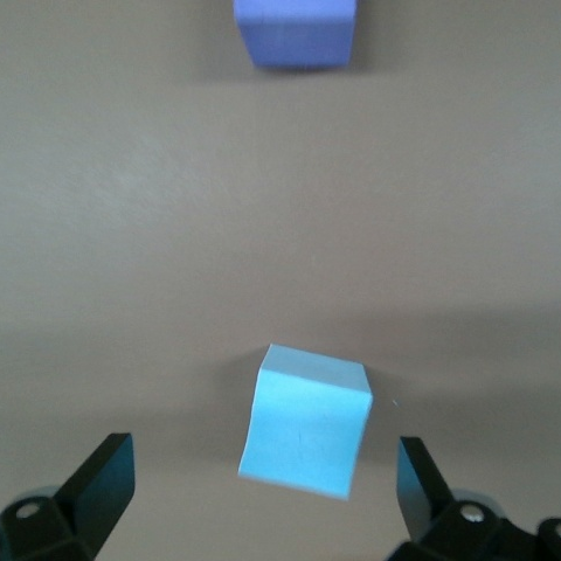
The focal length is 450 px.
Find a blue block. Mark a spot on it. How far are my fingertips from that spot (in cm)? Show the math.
Where the fingertips would meet: at (270, 446), depth ≈ 16.4 cm
Blue block: at (313, 397), depth ≈ 23.5 cm
Forward = object depth - fingertip depth = 23.5 - 16.4 = 7.1 cm
Right of the fingertips ≈ 1.8 cm
Down from the fingertips ≈ 0.0 cm
Straight-line distance = √(forward² + right² + down²) = √(7.1² + 1.8² + 0.0²) = 7.3 cm
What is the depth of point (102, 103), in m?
0.29
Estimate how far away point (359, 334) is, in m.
0.29
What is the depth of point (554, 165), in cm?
28.1
